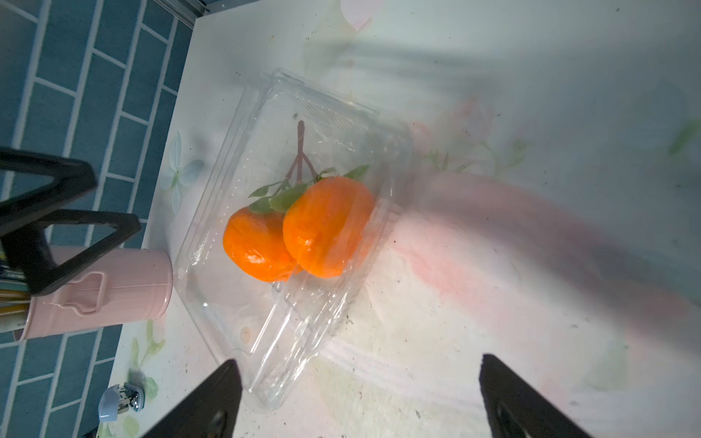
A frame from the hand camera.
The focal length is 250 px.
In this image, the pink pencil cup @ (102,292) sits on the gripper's left.
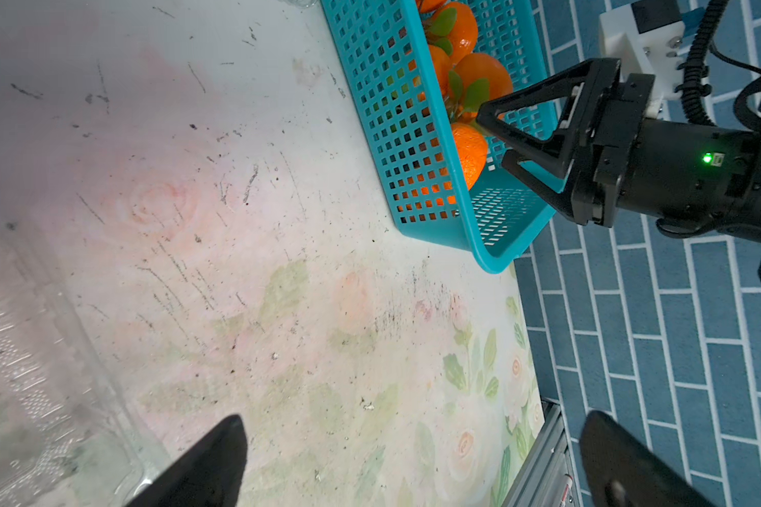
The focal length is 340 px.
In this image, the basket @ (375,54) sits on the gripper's left.
